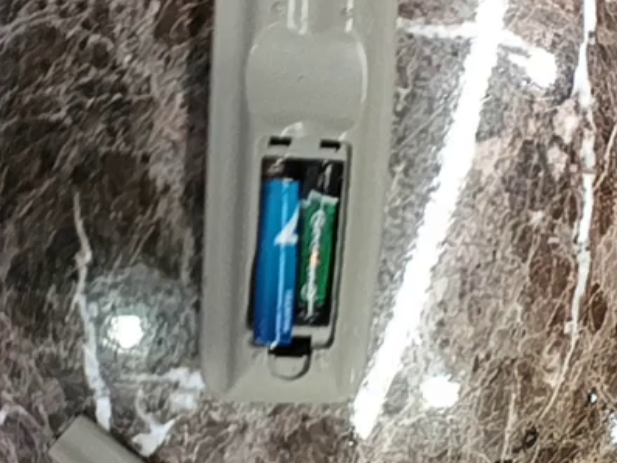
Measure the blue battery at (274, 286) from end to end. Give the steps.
Actual span ≈ 4.2 cm
Opposite edges: (272, 346), (280, 180)
Apparent span = √((280 - 272)² + (346 - 180)²) = 166 px
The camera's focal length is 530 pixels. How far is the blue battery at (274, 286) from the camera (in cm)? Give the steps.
Distance from the camera = focal length · actual span / apparent span = 530 · 4.2 / 166 = 13.4 cm
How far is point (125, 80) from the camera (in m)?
0.15
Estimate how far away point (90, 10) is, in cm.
14.4
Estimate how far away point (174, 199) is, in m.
0.16
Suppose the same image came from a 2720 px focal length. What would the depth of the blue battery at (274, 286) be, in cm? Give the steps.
Distance from the camera = focal length · actual span / apparent span = 2720 · 4.2 / 166 = 68.8 cm
